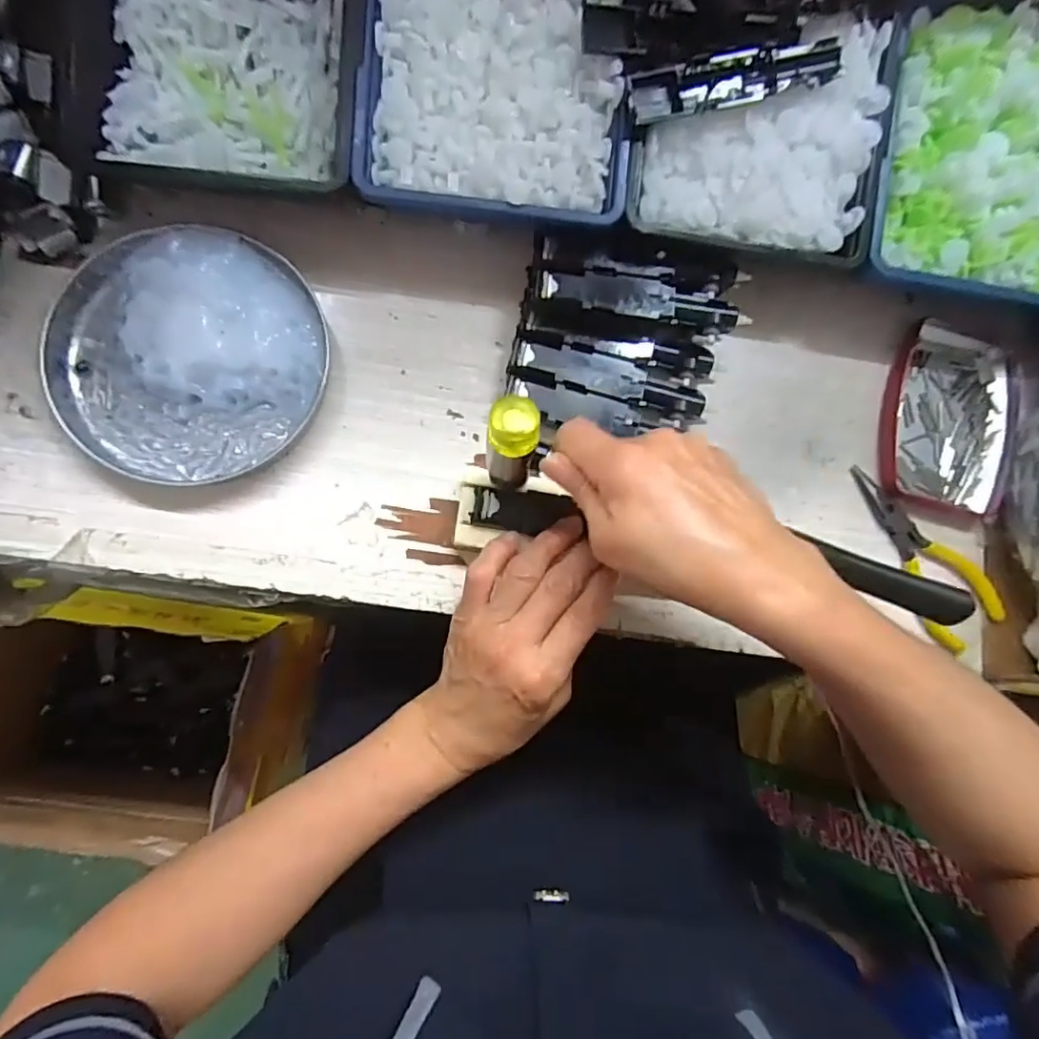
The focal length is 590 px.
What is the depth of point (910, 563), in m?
0.368
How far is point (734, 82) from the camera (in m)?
0.305
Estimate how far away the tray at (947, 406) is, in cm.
38.8
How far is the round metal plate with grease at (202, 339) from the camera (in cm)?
32.8
